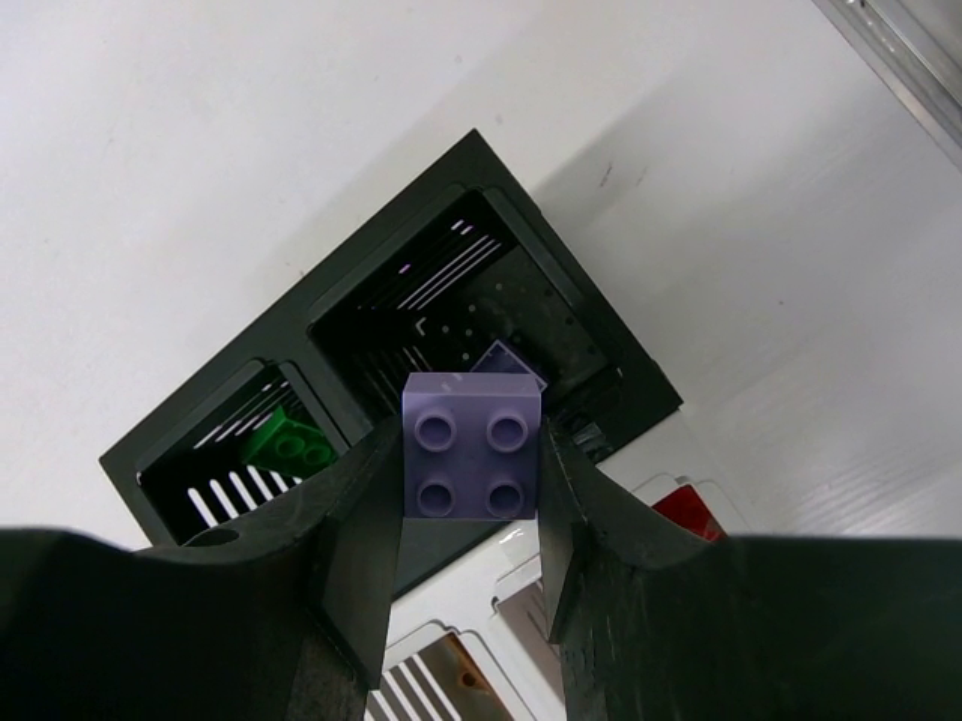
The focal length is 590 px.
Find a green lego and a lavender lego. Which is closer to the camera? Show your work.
Green lego: pixel (289, 443), depth ≈ 27.3 cm
Lavender lego: pixel (471, 446), depth ≈ 14.4 cm
Compare the depths: 14.4 < 27.3
Closer to the camera: lavender lego
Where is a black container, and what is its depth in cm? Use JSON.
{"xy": [241, 407], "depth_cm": 22.6}
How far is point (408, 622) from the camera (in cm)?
19.9
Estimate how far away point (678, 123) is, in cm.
29.2
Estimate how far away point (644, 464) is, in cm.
17.9
